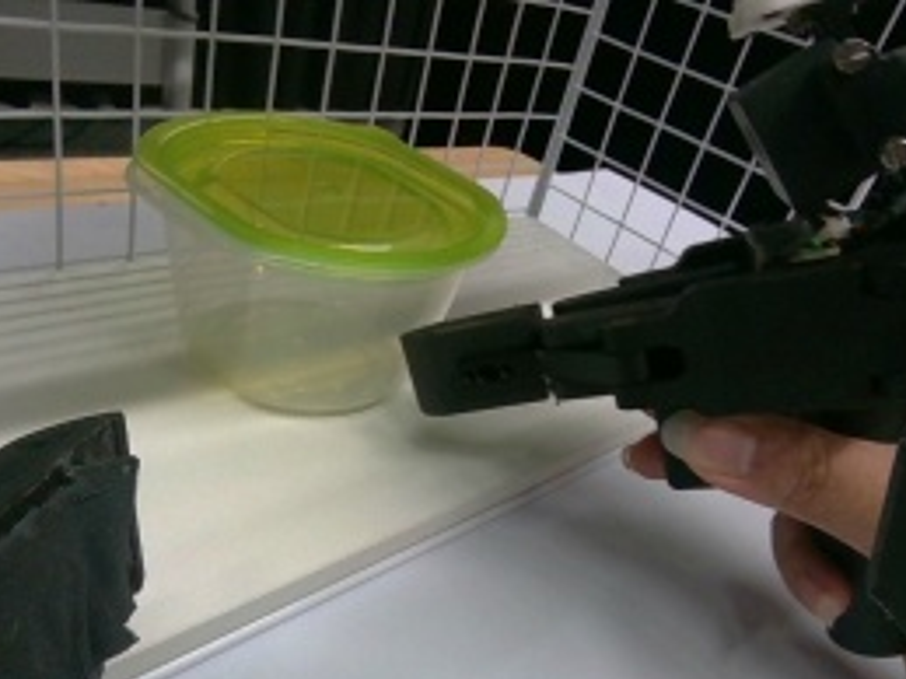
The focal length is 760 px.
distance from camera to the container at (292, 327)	8.2 inches
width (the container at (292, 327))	3.7 inches
